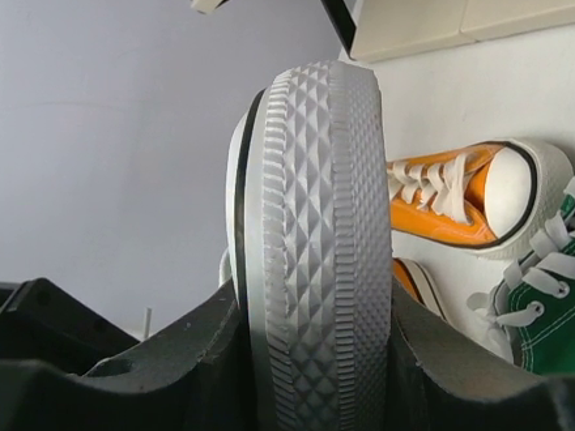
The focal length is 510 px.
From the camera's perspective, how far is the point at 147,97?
77.0cm

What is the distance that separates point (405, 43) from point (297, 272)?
1.630ft

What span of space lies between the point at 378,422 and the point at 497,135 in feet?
1.27

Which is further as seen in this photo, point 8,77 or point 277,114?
point 8,77

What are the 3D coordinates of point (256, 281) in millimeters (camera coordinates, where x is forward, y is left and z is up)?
(90, 5, -11)

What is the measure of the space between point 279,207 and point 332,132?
17mm

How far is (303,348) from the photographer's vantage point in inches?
3.49

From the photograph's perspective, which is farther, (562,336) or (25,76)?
(25,76)

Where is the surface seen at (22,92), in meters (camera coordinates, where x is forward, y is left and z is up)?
(0.727, 0.365, 0.171)

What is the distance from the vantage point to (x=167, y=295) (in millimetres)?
922

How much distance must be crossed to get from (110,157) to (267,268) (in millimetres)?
760

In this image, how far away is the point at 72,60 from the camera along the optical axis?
2.380 ft

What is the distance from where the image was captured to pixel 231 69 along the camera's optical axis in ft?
2.57

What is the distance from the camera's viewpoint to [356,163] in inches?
3.61

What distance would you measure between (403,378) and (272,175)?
0.04 m

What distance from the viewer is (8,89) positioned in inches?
28.39

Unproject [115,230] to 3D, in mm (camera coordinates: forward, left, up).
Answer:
(847, 275, -24)

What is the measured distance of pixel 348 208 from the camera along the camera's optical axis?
88 millimetres

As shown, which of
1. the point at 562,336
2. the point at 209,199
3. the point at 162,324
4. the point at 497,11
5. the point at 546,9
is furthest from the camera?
the point at 162,324

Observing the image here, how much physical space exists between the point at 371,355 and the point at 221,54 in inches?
29.49

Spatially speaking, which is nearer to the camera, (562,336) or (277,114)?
(277,114)

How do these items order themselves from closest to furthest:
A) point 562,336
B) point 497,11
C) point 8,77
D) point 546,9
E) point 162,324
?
point 562,336 → point 546,9 → point 497,11 → point 8,77 → point 162,324

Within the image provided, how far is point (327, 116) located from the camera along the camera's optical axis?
9.5 cm
